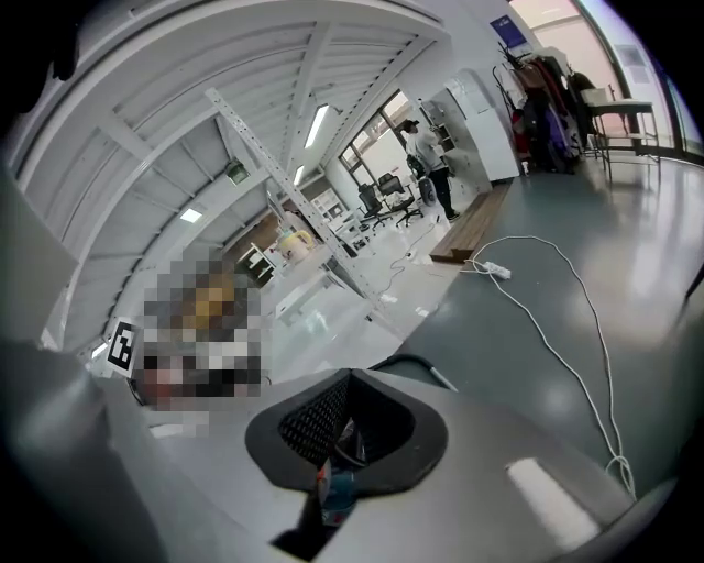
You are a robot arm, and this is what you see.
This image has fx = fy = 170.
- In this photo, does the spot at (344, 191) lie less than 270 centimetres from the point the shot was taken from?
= No.
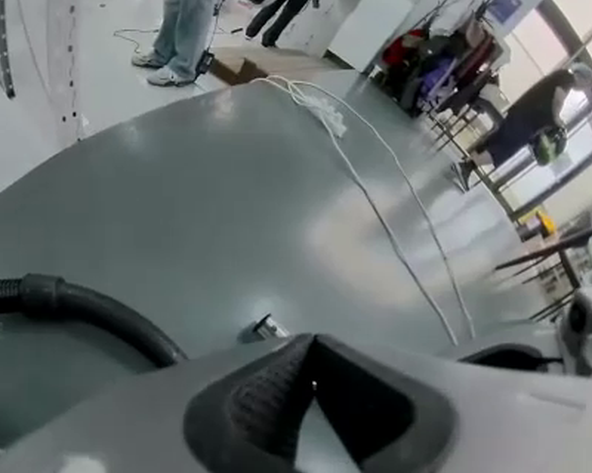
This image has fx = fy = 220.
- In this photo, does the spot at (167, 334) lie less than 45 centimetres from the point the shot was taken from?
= Yes.
